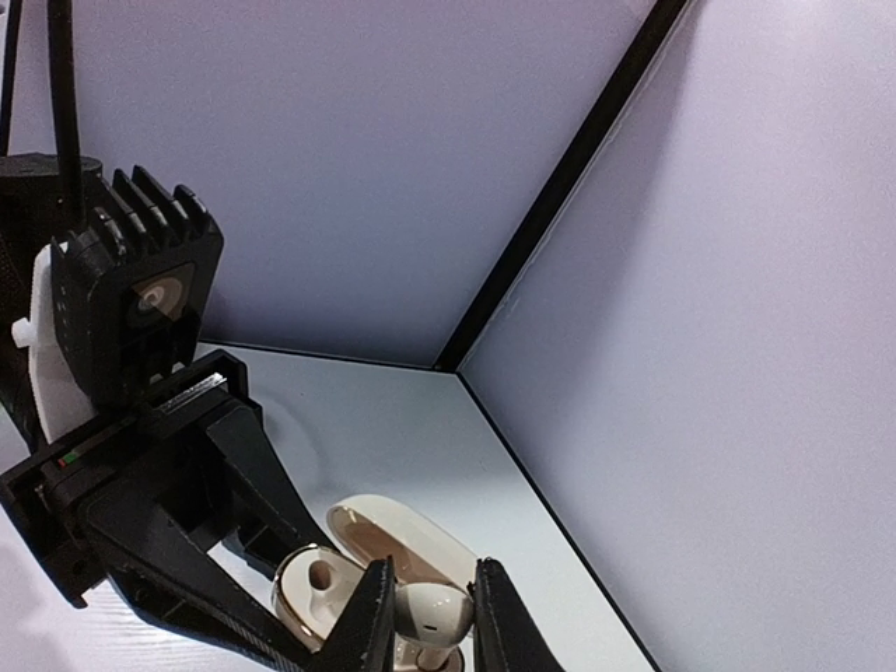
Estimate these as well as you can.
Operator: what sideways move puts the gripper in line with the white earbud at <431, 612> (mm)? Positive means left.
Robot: 1
